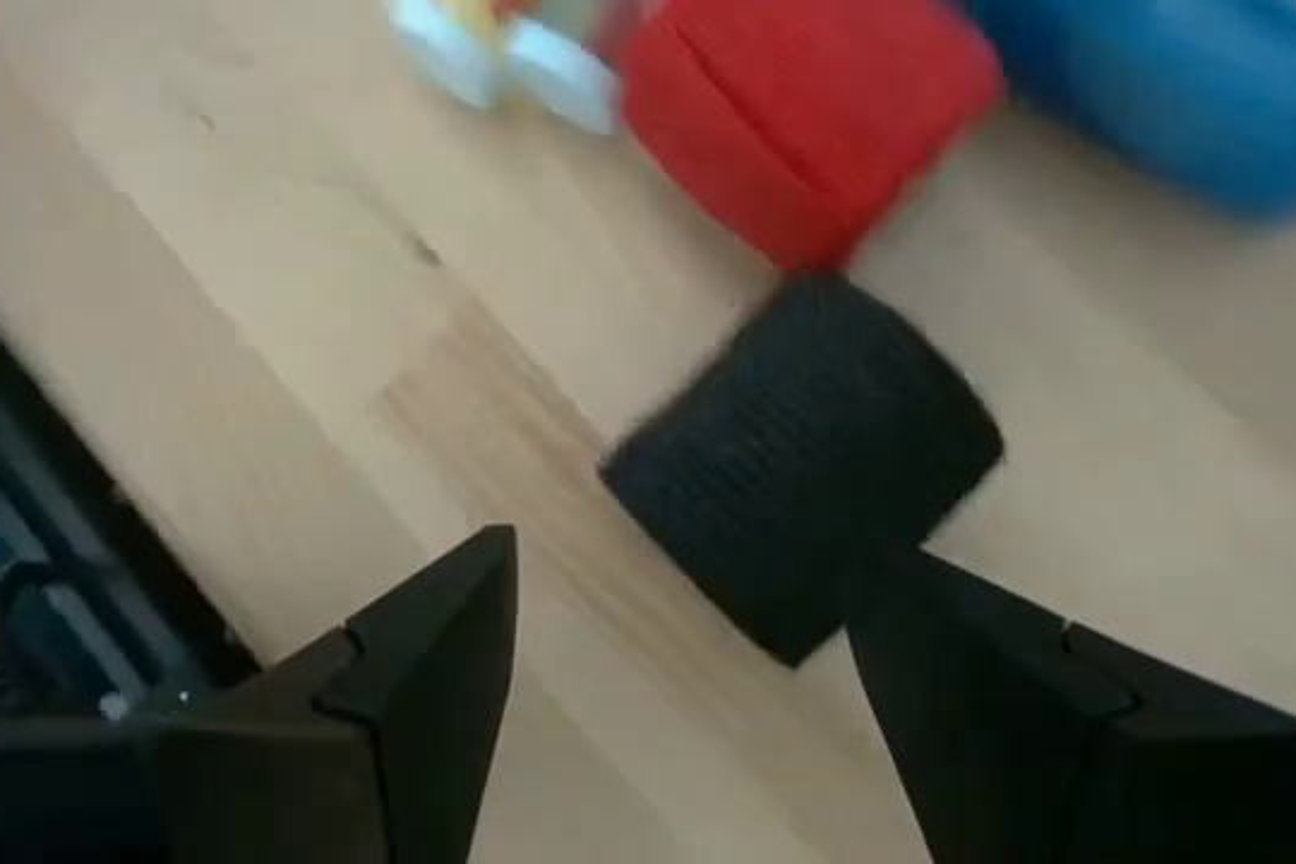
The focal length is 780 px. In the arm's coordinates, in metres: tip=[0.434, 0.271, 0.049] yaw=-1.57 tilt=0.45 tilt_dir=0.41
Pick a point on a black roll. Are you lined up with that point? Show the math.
Black roll: at (798, 469)
Spot straight below the gripper: (701, 550)
Gap right in the image ≈ 0.016 m
Gap up in the image ≈ 0.013 m
Image right, in the arm's axes = (cos(yaw), sin(yaw)) = (cos(-1.57), sin(-1.57)) = (0.001, -1.000)
Image up, in the arm's axes = (-sin(yaw), cos(yaw)) = (1.000, 0.001)
Move = gap right · image right + gap up · image up = 0.016 · (0.001, -1.000) + 0.013 · (1.000, 0.001) = (0.013, -0.016) m
Target = tip + move = (0.434, 0.271) + (0.013, -0.016) = (0.447, 0.255) m
Distance to move = √(0.013² + (-0.016)²) = 0.021 m
Lined up (within 0.02 m)? 0.021 ≥ 0.02, so no
